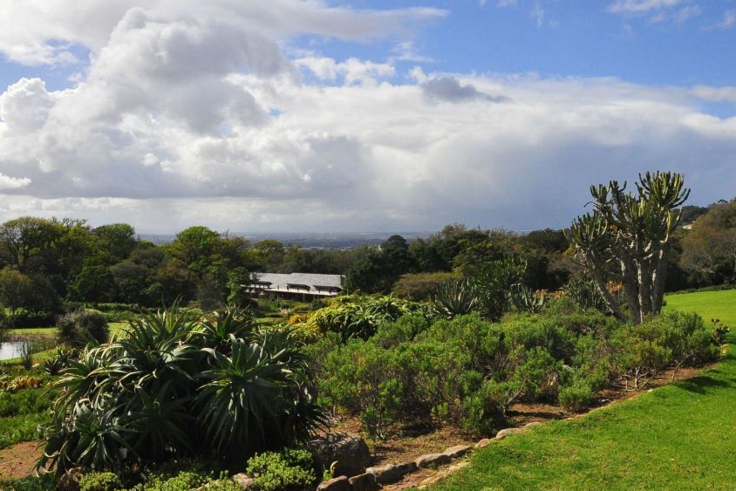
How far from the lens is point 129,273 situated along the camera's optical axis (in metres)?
53.5

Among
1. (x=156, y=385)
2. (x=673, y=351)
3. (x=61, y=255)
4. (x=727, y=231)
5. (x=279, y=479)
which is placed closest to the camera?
(x=279, y=479)

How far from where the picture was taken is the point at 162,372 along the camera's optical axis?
7380 mm

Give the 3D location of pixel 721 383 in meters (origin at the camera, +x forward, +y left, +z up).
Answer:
(10.26, -5.84, -2.27)

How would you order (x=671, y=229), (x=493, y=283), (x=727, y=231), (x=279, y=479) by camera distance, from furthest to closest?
1. (x=727, y=231)
2. (x=493, y=283)
3. (x=671, y=229)
4. (x=279, y=479)

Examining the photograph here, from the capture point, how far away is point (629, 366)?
36.1ft

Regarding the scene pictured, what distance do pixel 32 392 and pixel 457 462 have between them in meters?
11.4

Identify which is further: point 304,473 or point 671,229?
point 671,229

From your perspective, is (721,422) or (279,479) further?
(721,422)

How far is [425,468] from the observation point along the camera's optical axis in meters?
7.02

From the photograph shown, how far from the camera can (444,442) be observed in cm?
834

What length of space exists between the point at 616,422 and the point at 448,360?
2.44 m

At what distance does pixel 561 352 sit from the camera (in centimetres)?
1160

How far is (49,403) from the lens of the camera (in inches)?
527

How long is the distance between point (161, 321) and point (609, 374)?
7489 millimetres

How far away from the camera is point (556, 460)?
22.6ft

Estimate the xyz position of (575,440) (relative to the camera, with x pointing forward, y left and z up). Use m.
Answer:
(7.59, -2.53, -2.38)

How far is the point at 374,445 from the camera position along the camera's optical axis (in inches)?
331

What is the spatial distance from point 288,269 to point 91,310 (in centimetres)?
4521

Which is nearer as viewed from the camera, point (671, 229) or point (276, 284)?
point (671, 229)

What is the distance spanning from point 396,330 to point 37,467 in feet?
22.8

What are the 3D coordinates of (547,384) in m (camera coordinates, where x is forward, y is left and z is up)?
(10.30, -2.97, -2.30)

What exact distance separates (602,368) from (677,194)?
24.1 ft
